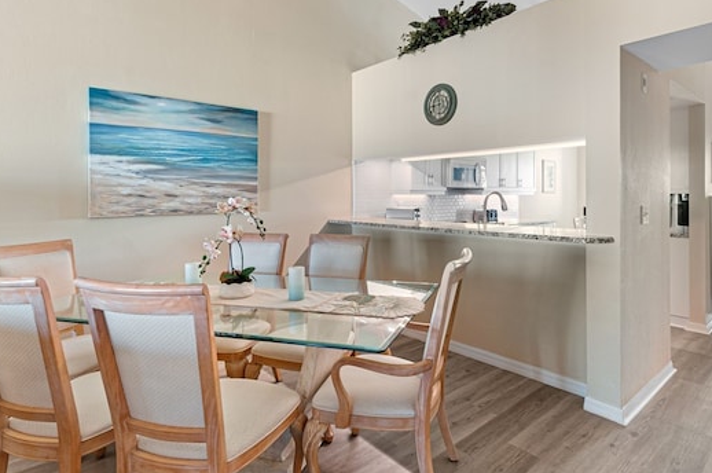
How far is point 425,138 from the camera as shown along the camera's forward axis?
3.71 m

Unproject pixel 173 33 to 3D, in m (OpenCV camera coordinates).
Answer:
(-1.37, -1.54, 3.45)

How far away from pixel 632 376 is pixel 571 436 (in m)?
0.62

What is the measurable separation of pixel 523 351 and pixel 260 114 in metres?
2.92

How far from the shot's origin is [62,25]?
3.00 m

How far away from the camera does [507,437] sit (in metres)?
2.27

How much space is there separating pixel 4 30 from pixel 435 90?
2.88 meters

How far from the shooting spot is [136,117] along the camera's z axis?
3.25 meters

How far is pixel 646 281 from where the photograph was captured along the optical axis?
2683 millimetres

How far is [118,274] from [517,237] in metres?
2.79

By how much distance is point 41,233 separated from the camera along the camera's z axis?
298 cm

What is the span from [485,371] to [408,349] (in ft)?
2.41

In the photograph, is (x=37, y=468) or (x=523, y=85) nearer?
(x=37, y=468)

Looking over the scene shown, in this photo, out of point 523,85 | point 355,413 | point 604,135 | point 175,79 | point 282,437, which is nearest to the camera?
point 355,413

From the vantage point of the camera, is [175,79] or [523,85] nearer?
[523,85]

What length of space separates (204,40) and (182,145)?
88 centimetres

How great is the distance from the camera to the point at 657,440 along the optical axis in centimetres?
220

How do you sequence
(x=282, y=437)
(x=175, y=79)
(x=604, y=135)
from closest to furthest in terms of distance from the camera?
(x=282, y=437) → (x=604, y=135) → (x=175, y=79)

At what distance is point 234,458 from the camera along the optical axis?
144cm

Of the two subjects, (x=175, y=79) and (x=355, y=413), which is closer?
(x=355, y=413)

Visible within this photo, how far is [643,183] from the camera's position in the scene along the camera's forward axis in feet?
8.60

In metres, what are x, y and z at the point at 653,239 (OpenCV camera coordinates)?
(1.97, 0.02, 2.75)

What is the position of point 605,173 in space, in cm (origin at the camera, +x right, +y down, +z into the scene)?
(146, -36, 246)
